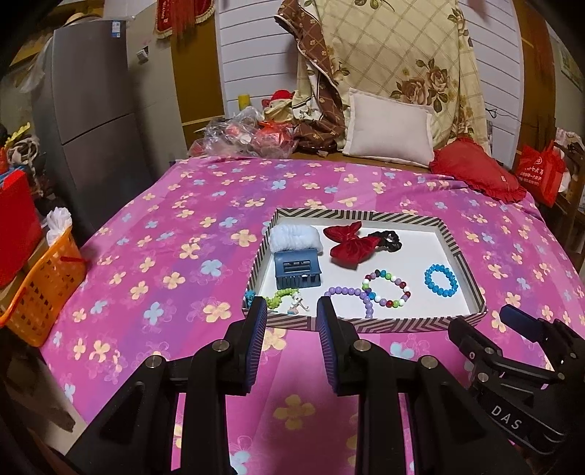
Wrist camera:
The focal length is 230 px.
How far back from the lens is the white pillow located at (388, 128)?
Answer:
About 0.806 m.
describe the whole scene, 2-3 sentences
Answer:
A tray holding hair accessories and beaded bracelets sits on a pink floral cloth in a cluttered room. Black gripper fingers reach in from the bottom, with another black mechanical device at the lower right. Behind are a white pillow, a floral-print fabric, plastic bags and a tall grey appliance that looks like a fridge.
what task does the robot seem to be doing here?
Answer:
It looks set to pick up or sort the small accessories in the tray, though nothing is clearly gripped yet.
please estimate depth for the point located at (388, 241)
Answer:
About 0.357 m.
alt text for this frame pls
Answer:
A black robot gripper faces a tray of hair accessories and beaded bracelets on a pink floral cloth.
